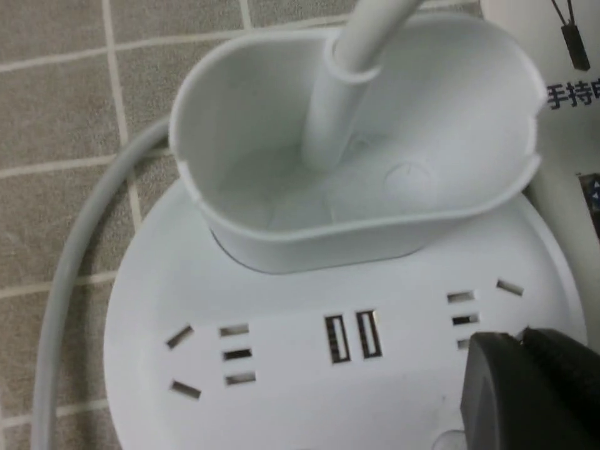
Q1. Does pixel (96, 132) lie beyond 30 cm of the camera?
A1. No.

Q2. Looking at this photo, what's the depth of pixel (339, 287), in centimetres?
A2. 15.2 cm.

Q3. Say the depth of pixel (128, 142). [centimetres]
A3. 18.0 cm.

Q4. what is distance of pixel (22, 255) to the camera
[centimetres]
A4. 17.6 cm.

Q5. Which is nearer in depth, pixel (234, 192) or pixel (90, 173)?
A5. Pixel (234, 192).

